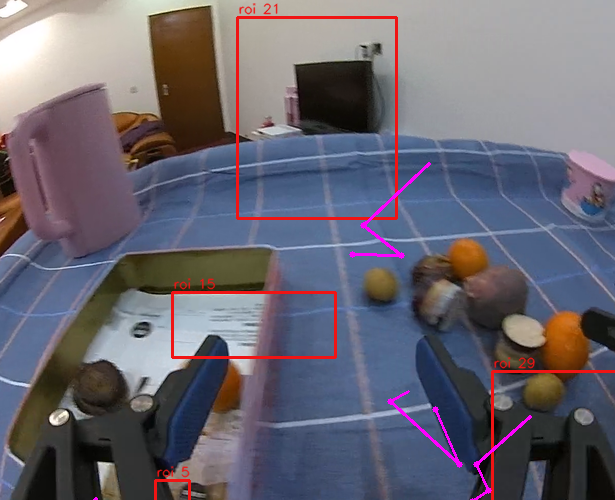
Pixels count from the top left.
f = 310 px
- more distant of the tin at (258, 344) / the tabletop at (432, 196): The tabletop
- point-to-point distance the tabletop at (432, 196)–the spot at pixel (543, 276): 19.5 centimeters
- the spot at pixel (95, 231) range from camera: 34.2 centimeters
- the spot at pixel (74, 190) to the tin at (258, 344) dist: 33.1 centimeters
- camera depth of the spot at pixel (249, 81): 312.5 centimeters
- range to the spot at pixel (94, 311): 20.3 centimeters
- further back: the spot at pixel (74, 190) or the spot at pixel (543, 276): The spot at pixel (74, 190)
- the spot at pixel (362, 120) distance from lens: 160.3 centimeters
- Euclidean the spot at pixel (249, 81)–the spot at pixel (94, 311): 354.8 centimeters
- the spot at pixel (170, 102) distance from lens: 359.6 centimeters
